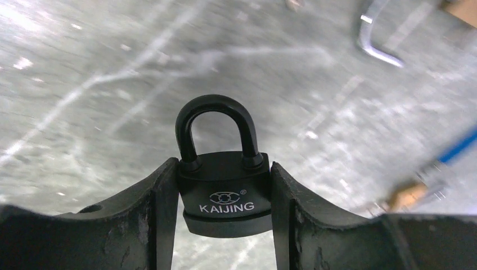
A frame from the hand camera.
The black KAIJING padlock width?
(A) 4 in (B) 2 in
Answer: B
